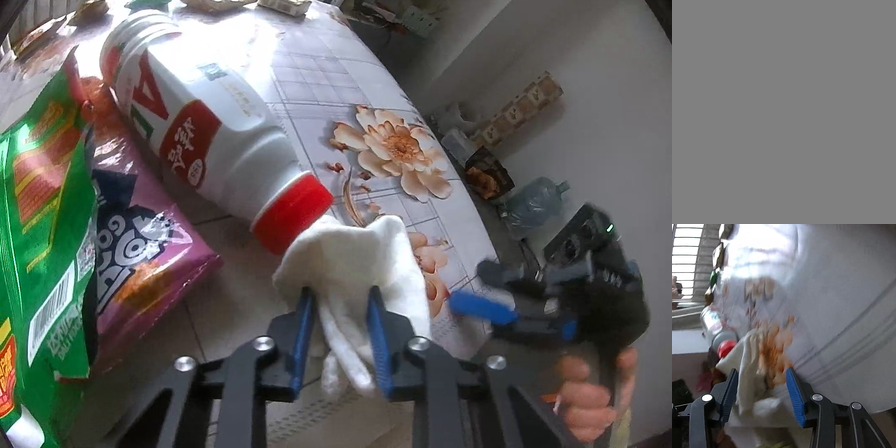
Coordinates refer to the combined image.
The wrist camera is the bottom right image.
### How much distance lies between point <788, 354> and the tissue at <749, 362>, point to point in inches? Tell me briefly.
Somewhere around 2.0 inches.

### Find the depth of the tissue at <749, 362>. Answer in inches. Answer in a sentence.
I'd say 6.6 inches.

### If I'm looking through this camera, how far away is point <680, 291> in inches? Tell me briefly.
About 54.1 inches from the camera.

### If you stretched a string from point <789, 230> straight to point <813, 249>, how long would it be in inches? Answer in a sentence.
I get 2.2 inches.

